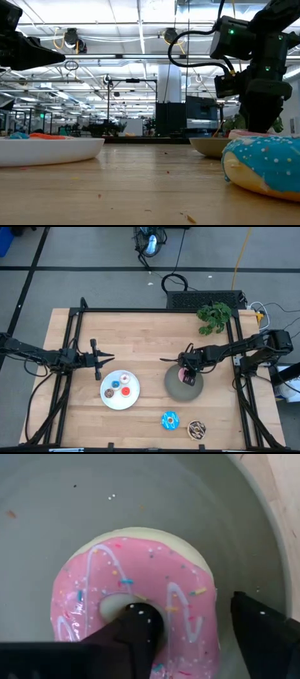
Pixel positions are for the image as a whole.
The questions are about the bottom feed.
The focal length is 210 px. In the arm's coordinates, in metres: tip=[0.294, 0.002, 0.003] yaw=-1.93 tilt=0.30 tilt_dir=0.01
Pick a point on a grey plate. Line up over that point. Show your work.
Grey plate: pixel (26, 518)
Where the gripper would land: (195, 598)
Error right in the image ≈ -0.097 m
Error up in the image ≈ 0.043 m
Image right, in the arm's axes = (cos(yaw), sin(yaw)) = (cos(-1.93), sin(-1.93)) = (-0.352, -0.936)
Image up, in the arm's axes = (-sin(yaw), cos(yaw)) = (0.936, -0.352)
Move = error right × image right + error up × image up = -0.097 × (-0.352, -0.936) + 0.043 × (0.936, -0.352) = (0.074, 0.076) m
New position = tip + move = (0.294, 0.002) + (0.074, 0.076) = (0.368, 0.078) m
Length of the move = √(0.074² + 0.076²) = 0.106 m
Already lined up (within 0.02 m)? 0.106 ≥ 0.02, so no
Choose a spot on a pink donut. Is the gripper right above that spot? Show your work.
Pink donut: pixel (136, 601)
Where the gripper would land: (195, 598)
Error right in the image ≈ -0.023 m
Error up in the image ≈ 0.004 m
Image right, in the arm's axes = (cos(yaw), sin(yaw)) = (cos(-1.93), sin(-1.93)) = (-0.352, -0.936)
Image up, in the arm's axes = (-sin(yaw), cos(yaw)) = (0.936, -0.352)
Move = error right × image right + error up × image up = -0.023 × (-0.352, -0.936) + 0.004 × (0.936, -0.352) = (0.012, 0.020) m
New position = tip + move = (0.294, 0.002) + (0.012, 0.020) = (0.306, 0.022) m
Length of the move = √(0.012² + 0.020²) = 0.023 m
Lined up (within 0.02 m)? 0.023 ≥ 0.02, so no
